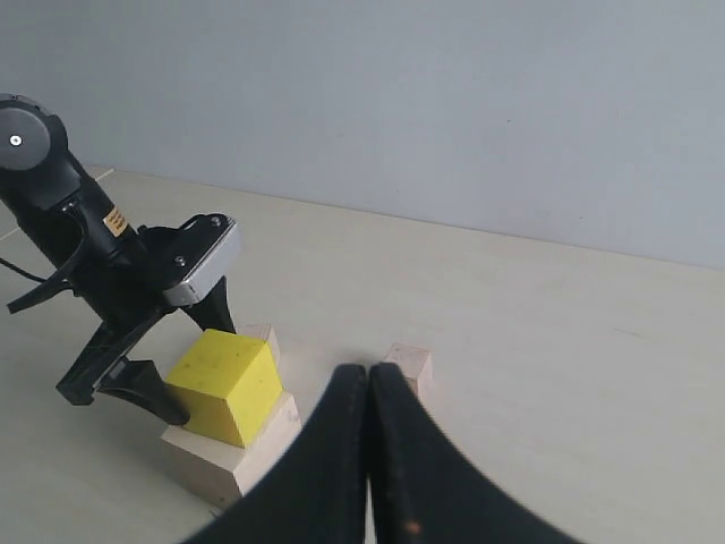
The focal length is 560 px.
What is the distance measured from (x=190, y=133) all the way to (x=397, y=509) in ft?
2.97

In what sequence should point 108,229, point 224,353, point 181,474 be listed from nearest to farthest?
point 108,229 → point 224,353 → point 181,474

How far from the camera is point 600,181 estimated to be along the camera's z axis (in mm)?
653

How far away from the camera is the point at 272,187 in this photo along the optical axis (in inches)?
35.23

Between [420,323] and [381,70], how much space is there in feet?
1.02

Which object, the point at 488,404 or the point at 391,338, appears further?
the point at 391,338

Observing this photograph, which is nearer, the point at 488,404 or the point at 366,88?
the point at 488,404

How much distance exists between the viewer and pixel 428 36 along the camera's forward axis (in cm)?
63.7

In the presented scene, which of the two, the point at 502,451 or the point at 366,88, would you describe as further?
the point at 366,88

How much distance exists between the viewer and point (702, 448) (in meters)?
0.48

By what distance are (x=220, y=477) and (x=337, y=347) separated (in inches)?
8.46

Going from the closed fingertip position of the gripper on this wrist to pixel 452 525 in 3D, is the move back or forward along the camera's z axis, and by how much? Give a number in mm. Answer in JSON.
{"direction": "back", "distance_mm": 57}

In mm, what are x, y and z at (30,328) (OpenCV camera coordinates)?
(-417, 100, 710)

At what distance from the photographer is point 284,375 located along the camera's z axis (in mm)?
599

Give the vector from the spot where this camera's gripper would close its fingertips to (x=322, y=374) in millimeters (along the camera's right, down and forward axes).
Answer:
(-43, 100, 474)

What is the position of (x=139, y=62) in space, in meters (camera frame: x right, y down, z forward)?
(-0.336, -0.283, 0.856)

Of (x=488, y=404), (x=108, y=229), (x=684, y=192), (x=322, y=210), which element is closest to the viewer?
(x=108, y=229)

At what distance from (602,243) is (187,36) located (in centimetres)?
62.1

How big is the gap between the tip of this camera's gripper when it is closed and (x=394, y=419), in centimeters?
3.0

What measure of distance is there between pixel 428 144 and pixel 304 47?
20.2 cm

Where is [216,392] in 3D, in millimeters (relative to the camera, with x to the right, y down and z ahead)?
(-103, 102, 400)

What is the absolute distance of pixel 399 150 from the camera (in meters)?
0.75

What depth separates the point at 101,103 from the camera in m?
0.95

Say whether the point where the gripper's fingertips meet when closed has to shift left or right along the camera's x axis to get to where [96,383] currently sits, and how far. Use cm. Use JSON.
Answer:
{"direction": "left", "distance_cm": 18.1}

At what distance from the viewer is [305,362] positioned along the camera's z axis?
0.61 meters

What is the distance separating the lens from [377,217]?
825 mm

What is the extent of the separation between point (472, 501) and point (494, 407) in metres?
0.50
